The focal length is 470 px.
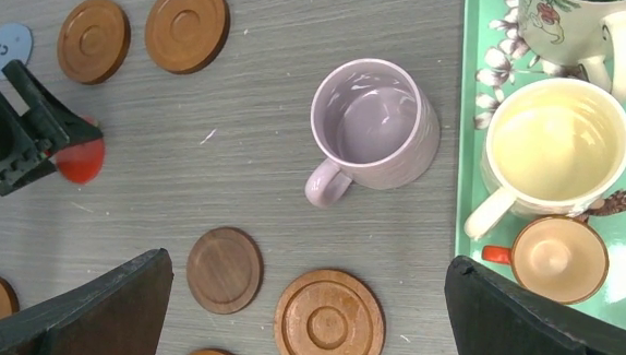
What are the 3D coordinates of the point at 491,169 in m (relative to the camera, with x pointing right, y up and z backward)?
(0.129, 0.005, -0.341)

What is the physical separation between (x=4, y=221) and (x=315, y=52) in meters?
0.468

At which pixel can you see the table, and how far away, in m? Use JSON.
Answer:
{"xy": [295, 3], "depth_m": 0.515}

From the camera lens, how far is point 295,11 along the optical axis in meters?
0.514

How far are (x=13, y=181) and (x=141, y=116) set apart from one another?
15.3cm

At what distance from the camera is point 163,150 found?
1.795 ft

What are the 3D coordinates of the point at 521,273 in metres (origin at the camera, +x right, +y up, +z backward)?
(0.155, -0.071, -0.345)

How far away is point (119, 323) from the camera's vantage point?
10.8 centimetres

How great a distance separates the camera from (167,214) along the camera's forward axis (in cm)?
53.2

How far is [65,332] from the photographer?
8.5 centimetres

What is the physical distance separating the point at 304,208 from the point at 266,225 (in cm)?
4.5

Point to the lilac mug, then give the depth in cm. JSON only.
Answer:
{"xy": [371, 123], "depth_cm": 46.0}

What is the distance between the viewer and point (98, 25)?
0.600m

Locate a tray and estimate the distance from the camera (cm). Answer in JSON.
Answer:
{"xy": [465, 156], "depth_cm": 41.7}

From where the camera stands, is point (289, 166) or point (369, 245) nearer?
point (369, 245)

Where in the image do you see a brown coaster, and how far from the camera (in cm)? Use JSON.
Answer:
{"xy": [93, 38], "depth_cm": 60.2}

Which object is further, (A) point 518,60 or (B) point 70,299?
(A) point 518,60

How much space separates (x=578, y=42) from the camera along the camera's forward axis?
36.0 centimetres

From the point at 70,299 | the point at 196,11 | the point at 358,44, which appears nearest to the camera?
the point at 70,299

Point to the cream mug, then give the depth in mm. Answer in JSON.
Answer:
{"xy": [556, 146], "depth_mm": 397}

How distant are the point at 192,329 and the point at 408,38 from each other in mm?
372

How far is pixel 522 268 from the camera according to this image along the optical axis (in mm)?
346

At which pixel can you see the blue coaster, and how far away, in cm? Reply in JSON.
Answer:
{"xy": [10, 45], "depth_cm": 66.2}
